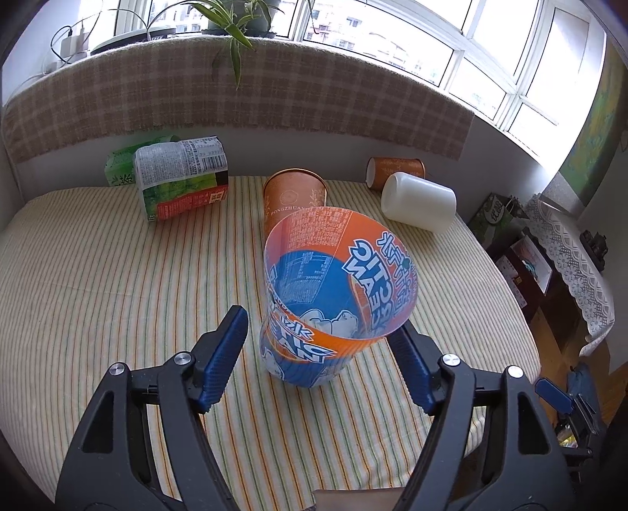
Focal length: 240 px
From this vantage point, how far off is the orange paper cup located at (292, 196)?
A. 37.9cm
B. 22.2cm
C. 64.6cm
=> B. 22.2cm
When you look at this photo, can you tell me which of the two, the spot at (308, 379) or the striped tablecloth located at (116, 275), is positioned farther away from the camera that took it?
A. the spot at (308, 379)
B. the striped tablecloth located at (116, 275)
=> B. the striped tablecloth located at (116, 275)
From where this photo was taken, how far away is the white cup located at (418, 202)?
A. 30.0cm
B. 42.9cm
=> A. 30.0cm
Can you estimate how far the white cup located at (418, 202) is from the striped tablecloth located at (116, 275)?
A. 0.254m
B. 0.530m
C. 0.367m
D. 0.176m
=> C. 0.367m
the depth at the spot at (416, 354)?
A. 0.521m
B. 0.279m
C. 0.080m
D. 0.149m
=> C. 0.080m
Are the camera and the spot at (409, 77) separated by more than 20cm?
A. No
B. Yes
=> B. Yes
